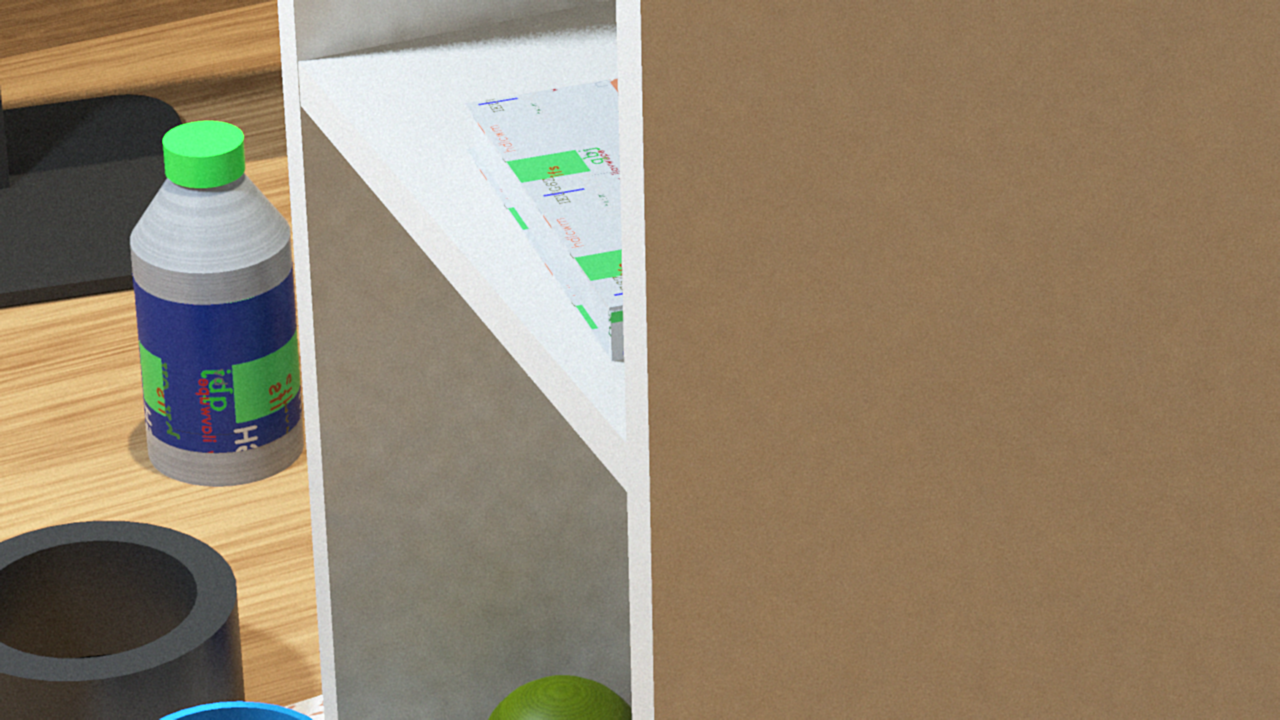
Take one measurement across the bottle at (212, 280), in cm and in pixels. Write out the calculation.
Physical size ~ 14.1 cm
Edges: (201, 121), (228, 485)
Size in the image = sqrt((228 - 201)**2 + (485 - 121)**2) = 365 px
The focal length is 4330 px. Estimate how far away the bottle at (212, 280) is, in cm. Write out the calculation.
Distance = focal length * physical size / size in the image = 4330 * 14.1 / 365 = 167.3 cm
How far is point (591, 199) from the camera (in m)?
1.203
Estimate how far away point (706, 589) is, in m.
1.129
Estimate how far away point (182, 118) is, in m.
1.939
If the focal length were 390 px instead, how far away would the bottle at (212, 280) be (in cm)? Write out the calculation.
Distance = focal length * physical size / size in the image = 390 * 14.1 / 365 = 15.1 cm
